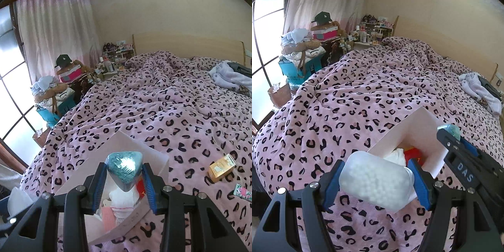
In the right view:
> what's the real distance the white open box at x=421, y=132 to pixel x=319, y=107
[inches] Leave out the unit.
15.9
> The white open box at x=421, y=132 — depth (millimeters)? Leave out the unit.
292
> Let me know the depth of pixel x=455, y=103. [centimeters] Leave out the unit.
64.6
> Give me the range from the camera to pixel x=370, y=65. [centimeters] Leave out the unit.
77.1
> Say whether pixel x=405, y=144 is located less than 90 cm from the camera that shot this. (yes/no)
Yes
